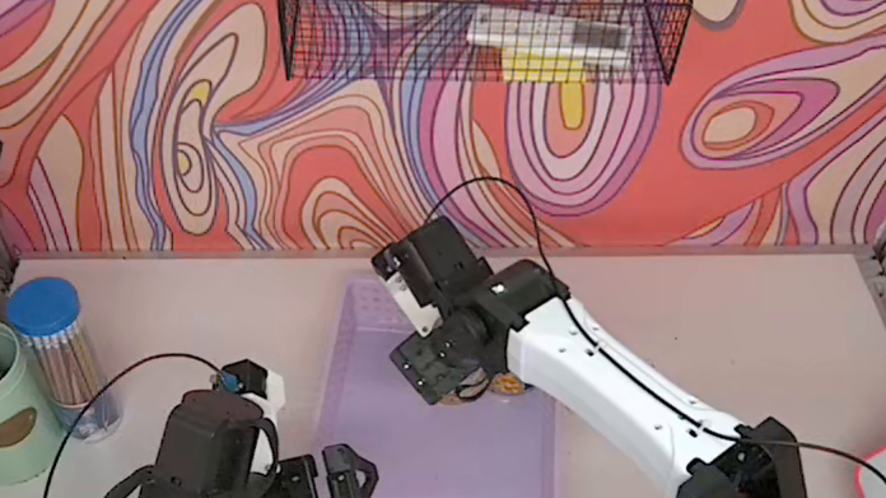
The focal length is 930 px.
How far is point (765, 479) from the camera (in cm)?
64.7
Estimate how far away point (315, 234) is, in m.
1.248
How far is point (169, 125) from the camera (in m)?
1.117
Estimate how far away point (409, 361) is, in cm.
89.3
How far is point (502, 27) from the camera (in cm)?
90.5
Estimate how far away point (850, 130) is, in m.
1.126
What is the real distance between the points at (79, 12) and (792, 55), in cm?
78.1
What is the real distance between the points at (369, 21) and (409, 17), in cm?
4.6
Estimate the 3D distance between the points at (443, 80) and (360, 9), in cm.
13.0
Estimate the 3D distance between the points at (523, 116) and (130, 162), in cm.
48.4
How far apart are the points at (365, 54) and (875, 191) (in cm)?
68.1
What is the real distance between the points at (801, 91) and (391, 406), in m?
0.617
